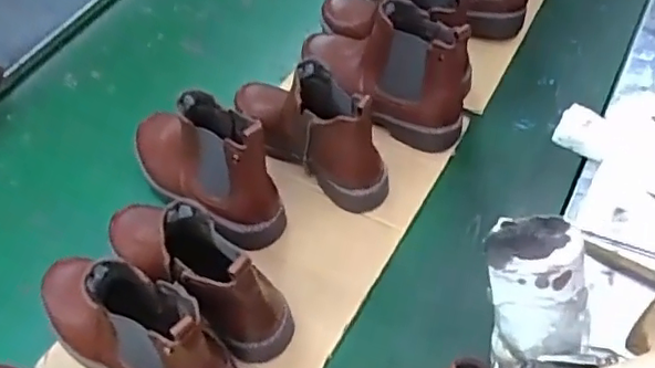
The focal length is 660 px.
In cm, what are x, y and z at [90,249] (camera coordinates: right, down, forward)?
(-30.8, 8.5, 88.1)

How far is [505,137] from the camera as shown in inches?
33.94

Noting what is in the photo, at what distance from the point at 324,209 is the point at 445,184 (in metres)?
0.156

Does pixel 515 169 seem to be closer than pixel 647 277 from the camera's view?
No

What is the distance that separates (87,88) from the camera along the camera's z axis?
96.6 centimetres

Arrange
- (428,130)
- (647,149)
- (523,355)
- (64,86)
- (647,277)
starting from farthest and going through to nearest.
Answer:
(64,86) → (428,130) → (647,149) → (647,277) → (523,355)

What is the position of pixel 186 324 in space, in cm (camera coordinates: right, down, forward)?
(-10.9, 10.8, 52.1)

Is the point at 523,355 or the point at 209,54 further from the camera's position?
the point at 209,54

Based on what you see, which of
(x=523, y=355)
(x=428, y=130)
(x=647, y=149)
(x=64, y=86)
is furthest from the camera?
(x=64, y=86)

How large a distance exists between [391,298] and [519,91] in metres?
0.362

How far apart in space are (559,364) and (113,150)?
0.663 metres

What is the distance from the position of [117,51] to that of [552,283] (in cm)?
75.0

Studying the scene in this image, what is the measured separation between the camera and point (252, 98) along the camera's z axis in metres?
0.856

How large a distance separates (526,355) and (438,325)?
148 mm

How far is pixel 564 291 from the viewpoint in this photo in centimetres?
53.2

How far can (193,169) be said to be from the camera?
2.390ft

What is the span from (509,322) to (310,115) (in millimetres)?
286

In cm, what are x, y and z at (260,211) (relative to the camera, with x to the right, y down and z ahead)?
(-7.3, 3.0, 72.8)

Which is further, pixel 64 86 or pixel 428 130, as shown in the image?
pixel 64 86

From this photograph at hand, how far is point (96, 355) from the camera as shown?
2.183ft

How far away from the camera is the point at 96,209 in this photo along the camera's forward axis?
89.5 centimetres

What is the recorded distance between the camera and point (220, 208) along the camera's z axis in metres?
0.731

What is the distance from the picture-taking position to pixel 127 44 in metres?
1.016
